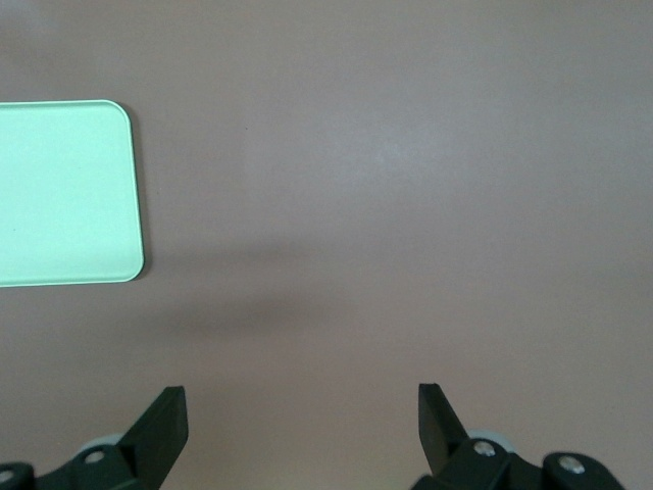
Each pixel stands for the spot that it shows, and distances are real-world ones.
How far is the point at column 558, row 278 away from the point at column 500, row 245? 10.9 cm.
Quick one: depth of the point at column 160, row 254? 59.8 cm.
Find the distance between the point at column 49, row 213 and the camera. 58.2 cm.
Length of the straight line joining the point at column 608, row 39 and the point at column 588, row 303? 39.4 cm.
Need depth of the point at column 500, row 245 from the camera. 60.5 cm.
